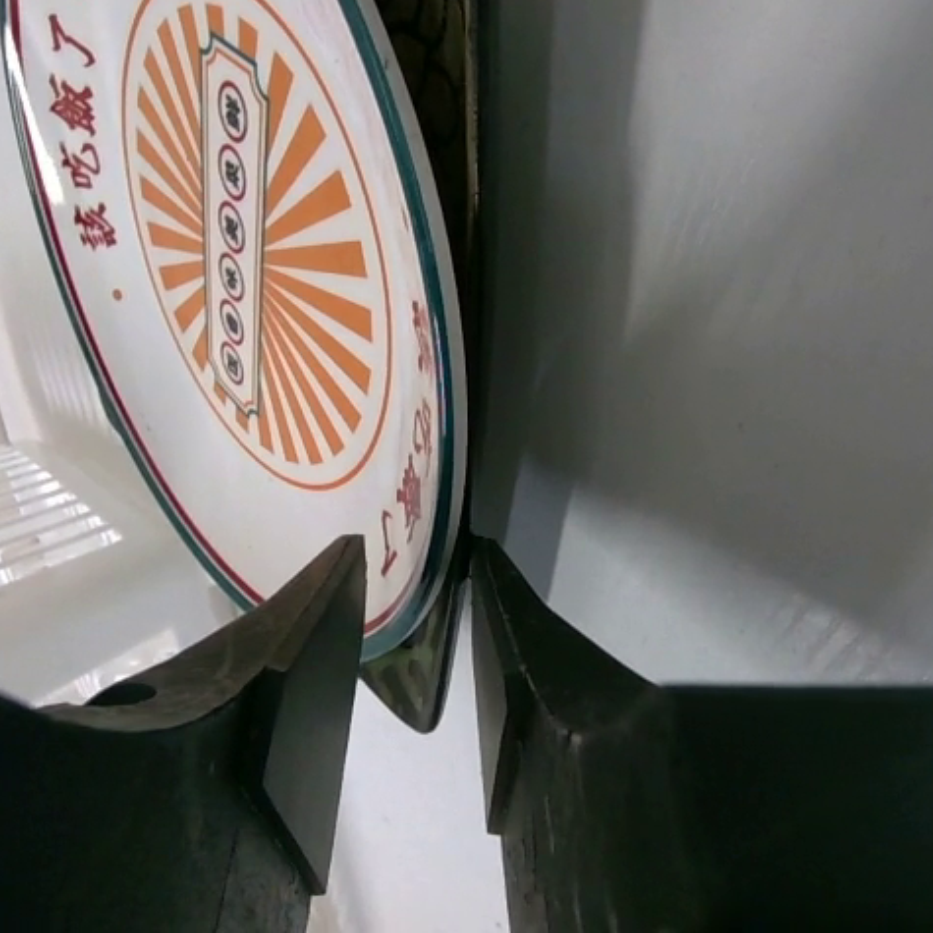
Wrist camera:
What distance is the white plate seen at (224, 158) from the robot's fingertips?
10.6 cm.

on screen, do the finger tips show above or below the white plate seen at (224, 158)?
Below.

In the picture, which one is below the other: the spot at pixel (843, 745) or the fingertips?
The spot at pixel (843, 745).

